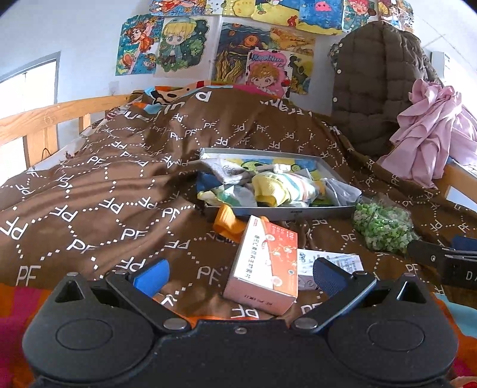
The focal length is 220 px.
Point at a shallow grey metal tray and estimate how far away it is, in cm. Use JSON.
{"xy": [283, 210], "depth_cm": 40.5}
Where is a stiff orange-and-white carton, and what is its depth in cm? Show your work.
Pixel: (264, 263)
Edges: (236, 255), (298, 276)
Size in the image = √((298 - 236)² + (276 - 255)²) = 65 px
True size ≈ 8.0 cm
Distance = focal length × true size / size in the image = 220 × 8.0 / 65 = 27.1 cm
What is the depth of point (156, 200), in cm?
38.5
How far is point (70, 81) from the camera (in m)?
0.92
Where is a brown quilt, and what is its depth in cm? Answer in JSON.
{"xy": [98, 191], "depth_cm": 27.5}
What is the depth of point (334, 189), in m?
0.49
